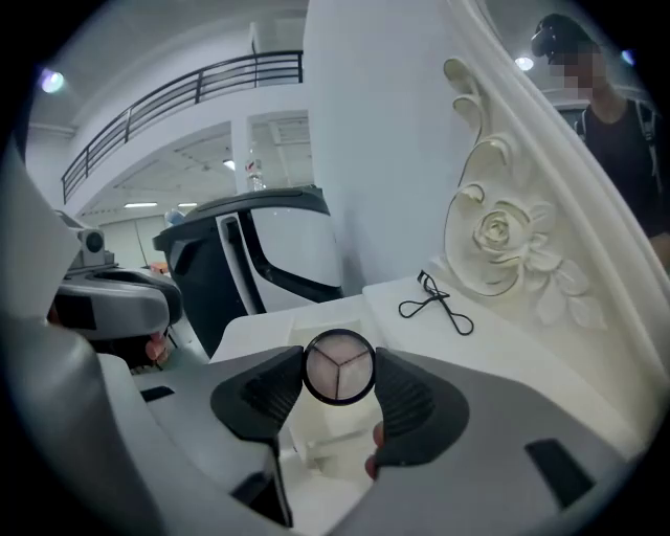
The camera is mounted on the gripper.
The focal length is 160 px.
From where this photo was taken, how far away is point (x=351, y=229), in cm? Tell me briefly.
The depth of point (x=351, y=229) is 74.3 cm.
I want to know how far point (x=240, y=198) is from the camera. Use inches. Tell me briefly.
From the viewpoint of this photo, point (x=240, y=198) is 16.5 in away.
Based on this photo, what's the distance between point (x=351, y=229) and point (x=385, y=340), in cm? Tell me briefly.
The real-world distance between point (x=351, y=229) and point (x=385, y=340) is approximately 64.6 cm.
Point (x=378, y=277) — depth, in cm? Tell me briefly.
Point (x=378, y=277) has a depth from the camera of 55.6 cm.
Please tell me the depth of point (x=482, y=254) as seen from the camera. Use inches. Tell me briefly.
Seen from the camera, point (x=482, y=254) lies at a depth of 5.7 in.
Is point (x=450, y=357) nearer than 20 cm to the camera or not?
Yep.
